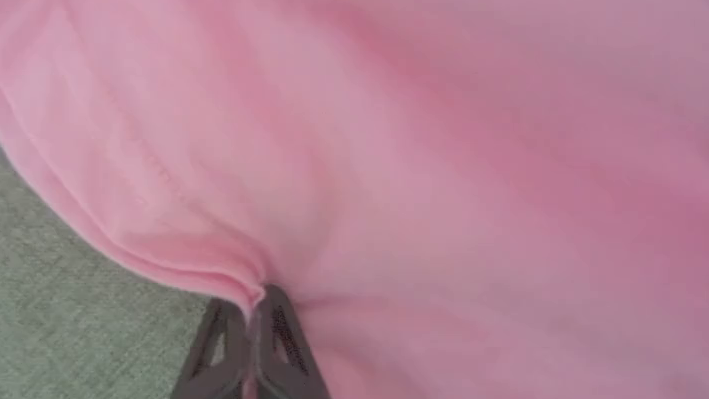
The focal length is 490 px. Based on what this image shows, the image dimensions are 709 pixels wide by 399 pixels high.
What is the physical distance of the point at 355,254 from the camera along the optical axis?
0.111 metres

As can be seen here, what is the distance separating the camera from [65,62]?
107mm

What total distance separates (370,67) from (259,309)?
0.192 feet

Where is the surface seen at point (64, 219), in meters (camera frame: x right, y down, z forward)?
(-0.066, 0.004, 0.103)

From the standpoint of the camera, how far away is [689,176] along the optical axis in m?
0.117

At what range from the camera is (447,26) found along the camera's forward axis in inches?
4.54

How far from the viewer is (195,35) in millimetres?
108

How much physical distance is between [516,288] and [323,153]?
5.1 centimetres

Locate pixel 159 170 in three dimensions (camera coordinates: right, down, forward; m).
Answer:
(-0.045, -0.007, 0.109)

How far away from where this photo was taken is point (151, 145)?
0.110m

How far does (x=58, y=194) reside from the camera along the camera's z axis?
10.4cm

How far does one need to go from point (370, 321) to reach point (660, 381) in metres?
0.063

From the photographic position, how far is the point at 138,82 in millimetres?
107

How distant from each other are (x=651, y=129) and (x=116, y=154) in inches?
4.68

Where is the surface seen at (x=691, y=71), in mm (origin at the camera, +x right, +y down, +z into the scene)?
(71, -27, 117)

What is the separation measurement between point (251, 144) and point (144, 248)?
34mm

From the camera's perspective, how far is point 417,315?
0.112 metres

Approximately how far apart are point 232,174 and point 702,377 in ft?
0.365
